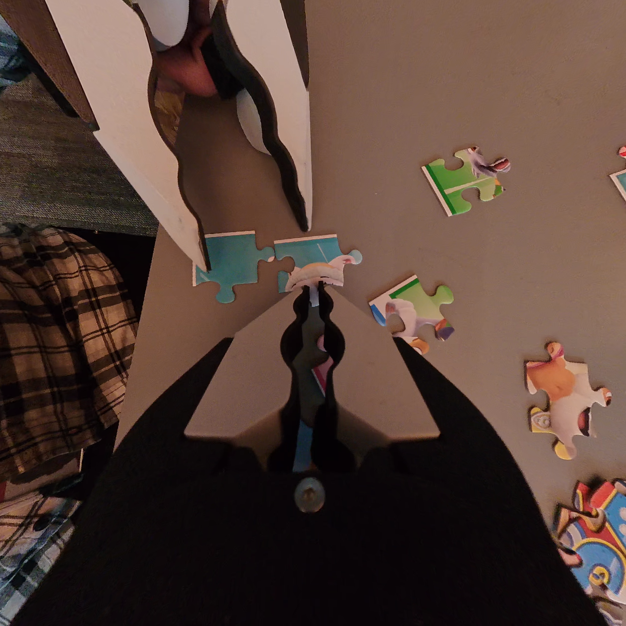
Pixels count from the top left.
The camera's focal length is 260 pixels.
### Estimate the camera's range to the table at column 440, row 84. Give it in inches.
6.8in or so.

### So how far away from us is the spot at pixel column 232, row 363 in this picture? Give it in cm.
Depth: 8.3cm.

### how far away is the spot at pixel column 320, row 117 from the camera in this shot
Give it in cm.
About 17.2cm.

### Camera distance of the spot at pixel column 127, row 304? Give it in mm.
Close to 284mm.

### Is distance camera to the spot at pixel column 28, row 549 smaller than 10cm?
no

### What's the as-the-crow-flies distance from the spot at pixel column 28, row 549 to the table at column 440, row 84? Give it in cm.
approx 46.1cm

